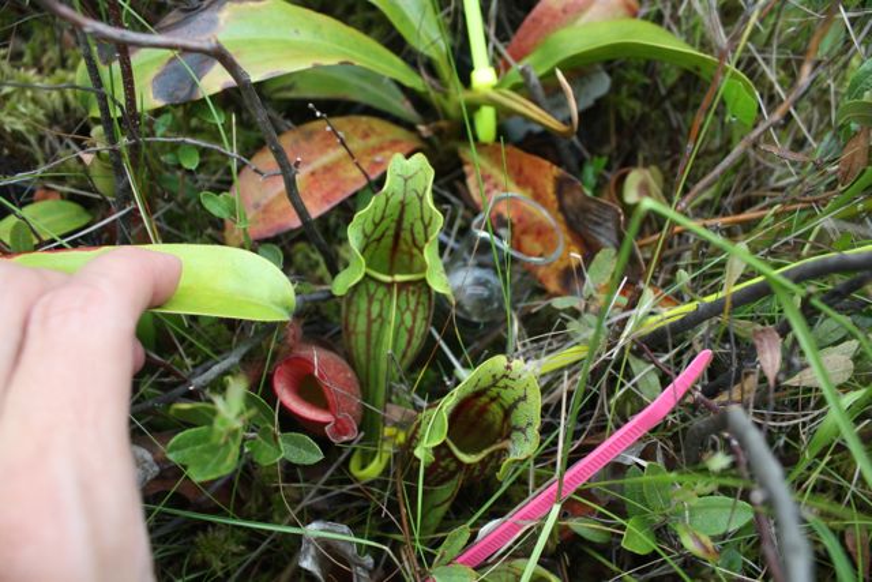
**Question:** Which one's further back, the red-tinged leaf seen at (318, 171) or the pink plastic marker?
**Answer:** The farther one is the red-tinged leaf.

**Question:** what's the real distance the dry stick seen at (109, 136) to the red-tinged leaf seen at (318, 171)
(Unit: millimetres) Roughly is fine.
**Answer:** Looks like 103 millimeters.

**Question:** Is point (812, 132) farther from the camera than the long green leaf seen at (203, 280), or is it the other way around?
**Answer:** Point (812, 132), I'd say.

